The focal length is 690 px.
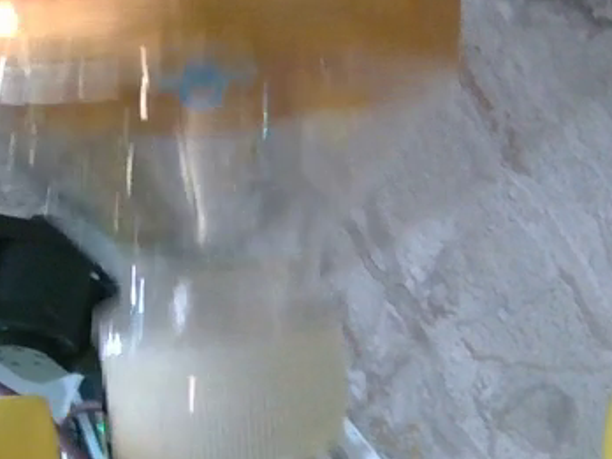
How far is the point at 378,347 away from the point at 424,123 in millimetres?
143

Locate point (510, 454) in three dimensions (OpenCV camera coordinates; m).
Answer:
(0.094, 0.102, 0.320)

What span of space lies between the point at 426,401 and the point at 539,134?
0.16 meters

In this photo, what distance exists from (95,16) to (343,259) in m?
0.38

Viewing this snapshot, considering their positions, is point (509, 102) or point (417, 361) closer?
point (417, 361)

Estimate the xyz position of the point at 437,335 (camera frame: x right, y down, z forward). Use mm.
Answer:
(69, 55, 368)

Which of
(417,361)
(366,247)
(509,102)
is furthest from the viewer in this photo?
(366,247)

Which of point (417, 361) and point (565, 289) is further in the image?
point (417, 361)

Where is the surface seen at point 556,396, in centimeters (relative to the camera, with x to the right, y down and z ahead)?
(11.4, 7.5, 31.6)

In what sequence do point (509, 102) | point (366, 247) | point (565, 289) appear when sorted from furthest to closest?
point (366, 247), point (509, 102), point (565, 289)

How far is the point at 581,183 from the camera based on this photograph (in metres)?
0.35

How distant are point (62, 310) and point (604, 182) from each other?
312 millimetres

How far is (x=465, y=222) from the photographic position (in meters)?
0.38

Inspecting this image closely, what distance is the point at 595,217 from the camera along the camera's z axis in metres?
0.34

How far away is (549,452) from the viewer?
12.17 inches

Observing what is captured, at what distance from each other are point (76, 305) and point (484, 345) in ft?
0.79

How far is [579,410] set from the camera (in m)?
0.31

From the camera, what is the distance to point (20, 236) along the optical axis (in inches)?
16.53

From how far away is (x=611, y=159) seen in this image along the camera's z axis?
0.34 m

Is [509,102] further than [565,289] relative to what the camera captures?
Yes

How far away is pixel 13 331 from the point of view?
404 millimetres

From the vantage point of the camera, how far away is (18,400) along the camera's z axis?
3.50 inches

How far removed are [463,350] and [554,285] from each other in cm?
5.7
